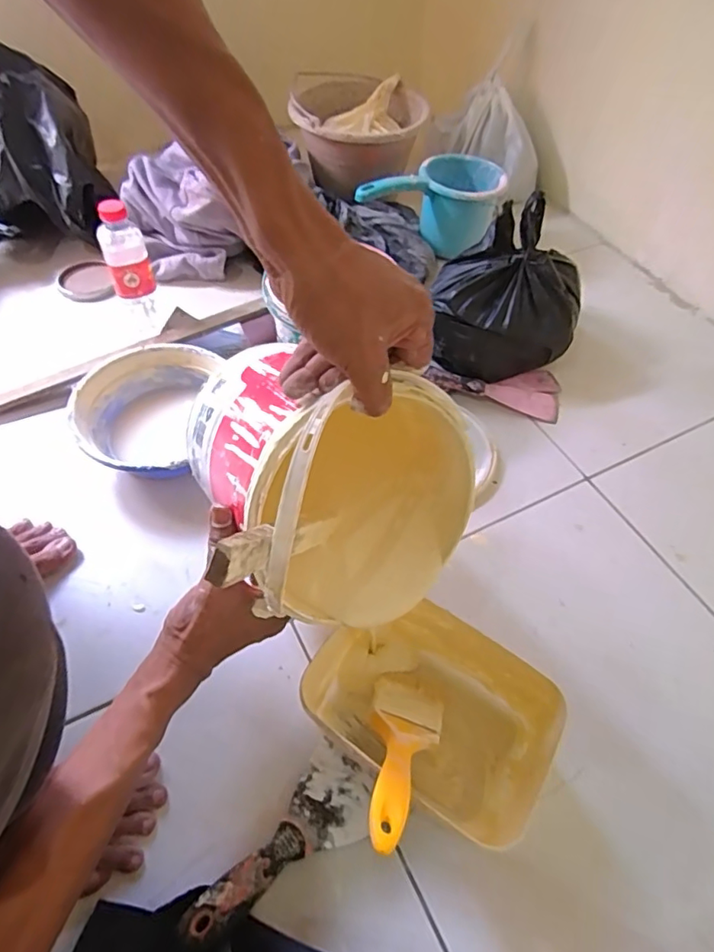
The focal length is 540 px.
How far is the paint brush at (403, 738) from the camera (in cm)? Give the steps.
Edges: (394, 673), (390, 854)
Actual size parallel to the image plane ~ 13.9 cm
Size in the image = sqrt((394 - 390)**2 + (854 - 673)**2) = 181 px
Distance = focal length * actual size / size in the image = 540 * 13.9 / 181 = 41.5 cm
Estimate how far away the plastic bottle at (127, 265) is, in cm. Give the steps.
Edges: (106, 199), (150, 330)
Actual size parallel to the image plane ~ 18.4 cm
Size in the image = sqrt((150 - 106)**2 + (330 - 199)**2) = 138 px
Distance = focal length * actual size / size in the image = 540 * 18.4 / 138 = 72.0 cm
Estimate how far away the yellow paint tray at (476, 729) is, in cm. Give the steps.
Edges: (323, 642), (537, 799)
Actual size parallel to the image plane ~ 23.5 cm
Size in the image = sqrt((537 - 323)**2 + (799 - 642)**2) = 265 px
Distance = focal length * actual size / size in the image = 540 * 23.5 / 265 = 47.9 cm
